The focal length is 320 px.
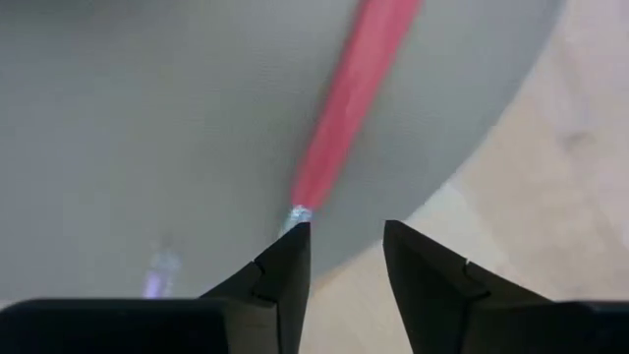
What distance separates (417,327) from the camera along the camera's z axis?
0.261 feet

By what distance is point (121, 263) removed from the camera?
0.152m

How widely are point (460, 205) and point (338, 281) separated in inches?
2.78

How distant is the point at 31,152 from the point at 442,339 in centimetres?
17.1

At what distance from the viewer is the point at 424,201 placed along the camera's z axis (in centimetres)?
15.0

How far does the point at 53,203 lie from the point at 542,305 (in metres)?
0.180

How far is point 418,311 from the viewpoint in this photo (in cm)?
7.9

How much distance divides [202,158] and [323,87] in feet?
0.200

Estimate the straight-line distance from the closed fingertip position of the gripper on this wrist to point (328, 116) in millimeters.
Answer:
52

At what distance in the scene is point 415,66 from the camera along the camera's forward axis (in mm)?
132

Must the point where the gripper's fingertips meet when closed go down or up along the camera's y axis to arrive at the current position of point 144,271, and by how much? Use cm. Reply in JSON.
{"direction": "down", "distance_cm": 2.7}

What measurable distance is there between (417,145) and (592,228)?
103 millimetres

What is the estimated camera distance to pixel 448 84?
134mm

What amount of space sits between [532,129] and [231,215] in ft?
0.468

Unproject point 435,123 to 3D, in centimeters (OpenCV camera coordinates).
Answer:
(5.2, -2.4, 13.9)

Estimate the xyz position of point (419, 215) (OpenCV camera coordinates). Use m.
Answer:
(0.049, 0.018, 0.152)

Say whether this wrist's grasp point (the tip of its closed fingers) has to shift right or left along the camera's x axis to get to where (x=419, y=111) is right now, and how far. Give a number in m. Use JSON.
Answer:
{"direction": "right", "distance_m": 0.034}

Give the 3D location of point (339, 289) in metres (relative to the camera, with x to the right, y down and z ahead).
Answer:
(0.011, 0.057, 0.162)

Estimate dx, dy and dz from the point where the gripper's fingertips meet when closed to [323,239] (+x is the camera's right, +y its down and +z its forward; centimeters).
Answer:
(-0.8, 1.1, 4.3)

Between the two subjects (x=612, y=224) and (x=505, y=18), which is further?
(x=612, y=224)

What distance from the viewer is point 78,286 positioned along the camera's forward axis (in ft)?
0.508

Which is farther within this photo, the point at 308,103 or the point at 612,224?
the point at 612,224

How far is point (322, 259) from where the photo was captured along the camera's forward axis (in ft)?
0.510

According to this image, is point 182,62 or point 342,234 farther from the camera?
point 342,234

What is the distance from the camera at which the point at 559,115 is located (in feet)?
0.461
